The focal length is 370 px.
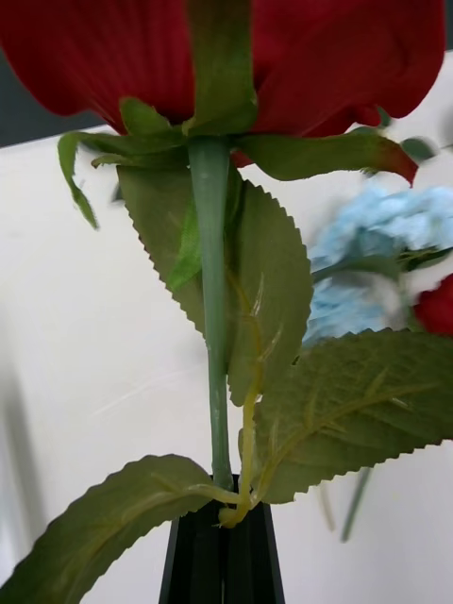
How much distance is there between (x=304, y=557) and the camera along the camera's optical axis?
401mm

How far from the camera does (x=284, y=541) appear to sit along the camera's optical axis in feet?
1.31

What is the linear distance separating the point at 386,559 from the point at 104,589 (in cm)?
30.7

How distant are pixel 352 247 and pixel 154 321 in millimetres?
224

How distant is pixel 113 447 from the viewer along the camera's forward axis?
0.39 m

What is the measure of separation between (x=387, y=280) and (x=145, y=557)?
0.41m

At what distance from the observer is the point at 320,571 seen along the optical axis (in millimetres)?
401

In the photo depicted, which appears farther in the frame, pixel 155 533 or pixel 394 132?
pixel 394 132

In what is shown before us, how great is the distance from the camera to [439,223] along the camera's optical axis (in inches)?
14.32

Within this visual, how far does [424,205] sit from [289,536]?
14.76 inches

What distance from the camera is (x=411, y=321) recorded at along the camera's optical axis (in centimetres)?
41.8

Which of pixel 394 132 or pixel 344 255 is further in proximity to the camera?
pixel 394 132

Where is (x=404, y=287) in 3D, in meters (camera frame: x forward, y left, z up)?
(0.436, -0.213, 0.018)

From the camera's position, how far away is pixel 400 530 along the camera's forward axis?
412 mm

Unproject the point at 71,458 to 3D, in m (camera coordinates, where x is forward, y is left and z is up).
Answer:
(0.388, 0.162, -0.165)

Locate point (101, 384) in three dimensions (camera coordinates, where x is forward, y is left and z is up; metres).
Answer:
(0.397, 0.132, -0.089)

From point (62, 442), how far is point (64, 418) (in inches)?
0.97

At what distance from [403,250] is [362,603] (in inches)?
15.24

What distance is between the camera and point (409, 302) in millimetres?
435

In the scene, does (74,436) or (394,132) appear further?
(394,132)

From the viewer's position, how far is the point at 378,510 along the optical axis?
41.2 centimetres
